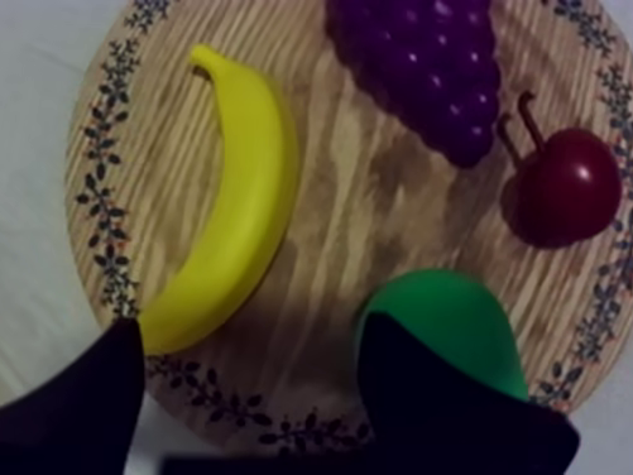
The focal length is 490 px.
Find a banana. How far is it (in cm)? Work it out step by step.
Pixel: (231, 215)
Endpoints: (200, 340), (254, 68)
Apparent size = sqrt((254 - 200)^2 + (340 - 68)^2) = 277 px
Actual size ≈ 13.2 cm
Depth = focal length * actual size / apparent size = 490 * 13.2 / 277 = 23.4 cm
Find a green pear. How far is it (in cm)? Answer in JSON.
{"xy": [451, 322], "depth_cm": 16.7}
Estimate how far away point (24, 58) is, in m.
0.29
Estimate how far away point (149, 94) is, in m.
0.26
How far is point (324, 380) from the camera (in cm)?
23.3
